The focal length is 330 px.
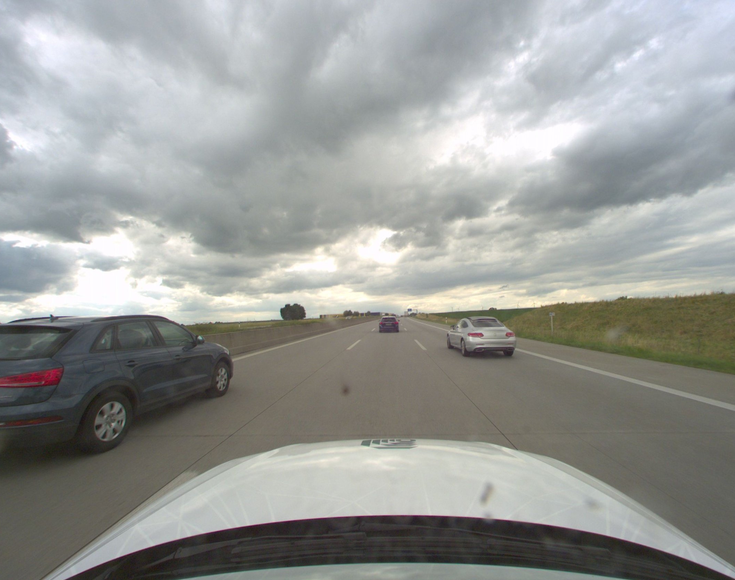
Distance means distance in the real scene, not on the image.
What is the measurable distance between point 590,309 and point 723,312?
2030 centimetres

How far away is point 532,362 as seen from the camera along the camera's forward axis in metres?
9.82

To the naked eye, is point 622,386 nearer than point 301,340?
Yes

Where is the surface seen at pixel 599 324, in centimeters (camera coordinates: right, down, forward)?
(2866, 421, 3976)

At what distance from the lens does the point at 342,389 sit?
6.76m

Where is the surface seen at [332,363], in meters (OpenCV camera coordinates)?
(-1.12, 2.35, 10.73)

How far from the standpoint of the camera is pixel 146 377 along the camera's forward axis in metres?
4.55

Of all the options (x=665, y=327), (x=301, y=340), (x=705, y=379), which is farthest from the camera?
(x=665, y=327)

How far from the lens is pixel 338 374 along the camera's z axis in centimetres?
864

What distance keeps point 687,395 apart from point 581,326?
141 ft

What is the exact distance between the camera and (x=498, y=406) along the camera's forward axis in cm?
534

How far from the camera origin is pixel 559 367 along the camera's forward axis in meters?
8.89

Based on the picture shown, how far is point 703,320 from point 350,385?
1423 inches

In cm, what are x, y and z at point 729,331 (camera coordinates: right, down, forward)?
(2636, 300, 2291)

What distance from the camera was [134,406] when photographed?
14.2 ft

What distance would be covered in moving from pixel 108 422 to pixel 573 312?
5830 centimetres

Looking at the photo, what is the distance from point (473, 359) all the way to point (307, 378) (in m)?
5.39

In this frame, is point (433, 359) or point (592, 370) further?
point (433, 359)

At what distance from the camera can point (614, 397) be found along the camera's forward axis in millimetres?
5575

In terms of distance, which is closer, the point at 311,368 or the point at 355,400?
the point at 355,400

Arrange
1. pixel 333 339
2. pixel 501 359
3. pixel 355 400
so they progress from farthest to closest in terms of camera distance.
pixel 333 339
pixel 501 359
pixel 355 400

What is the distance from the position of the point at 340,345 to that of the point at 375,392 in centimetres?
1135

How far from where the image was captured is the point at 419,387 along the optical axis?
681 cm
